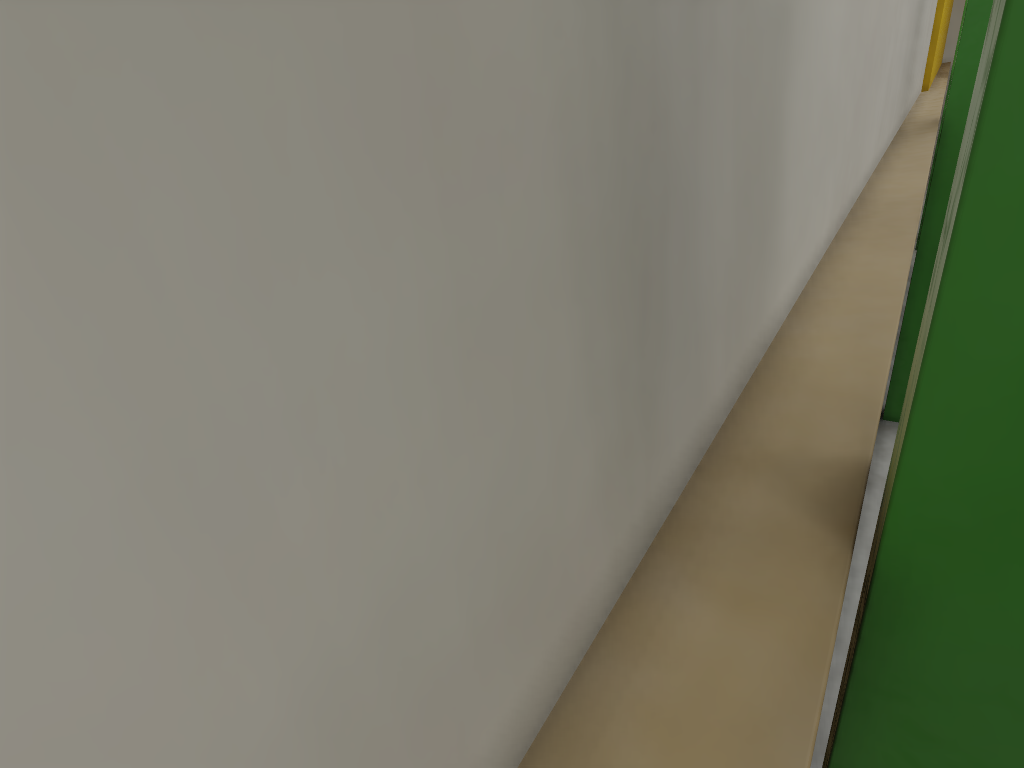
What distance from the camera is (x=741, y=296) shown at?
38.2cm

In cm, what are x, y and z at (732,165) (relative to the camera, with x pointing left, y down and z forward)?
(-14.2, -14.1, 31.4)

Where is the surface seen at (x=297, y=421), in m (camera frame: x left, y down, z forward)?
(0.047, 0.008, 0.107)

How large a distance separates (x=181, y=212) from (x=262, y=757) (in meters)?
0.120

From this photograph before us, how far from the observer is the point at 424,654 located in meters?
0.152

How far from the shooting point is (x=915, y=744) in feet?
1.001

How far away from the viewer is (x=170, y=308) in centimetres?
8.5

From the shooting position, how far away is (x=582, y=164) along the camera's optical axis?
17.9 centimetres

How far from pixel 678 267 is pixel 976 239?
4.72 inches

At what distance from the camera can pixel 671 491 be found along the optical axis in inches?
12.64

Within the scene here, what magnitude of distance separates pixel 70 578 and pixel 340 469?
50 millimetres

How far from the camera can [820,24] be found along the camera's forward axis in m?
0.450

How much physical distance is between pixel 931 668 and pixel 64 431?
0.394 metres

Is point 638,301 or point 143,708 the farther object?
point 638,301

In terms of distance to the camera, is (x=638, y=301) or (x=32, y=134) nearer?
(x=32, y=134)

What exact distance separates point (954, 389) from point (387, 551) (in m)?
0.235

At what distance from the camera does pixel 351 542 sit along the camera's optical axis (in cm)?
12.3

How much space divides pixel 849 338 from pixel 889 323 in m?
0.052

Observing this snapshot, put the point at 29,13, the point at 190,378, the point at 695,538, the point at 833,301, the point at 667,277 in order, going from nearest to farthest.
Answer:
the point at 29,13 < the point at 190,378 < the point at 667,277 < the point at 695,538 < the point at 833,301

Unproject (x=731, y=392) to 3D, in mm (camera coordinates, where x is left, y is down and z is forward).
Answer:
(-182, 7, 405)

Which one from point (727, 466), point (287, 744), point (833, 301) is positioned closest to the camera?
point (287, 744)

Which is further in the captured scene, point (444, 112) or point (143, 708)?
point (444, 112)

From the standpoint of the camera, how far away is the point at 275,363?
0.101 metres
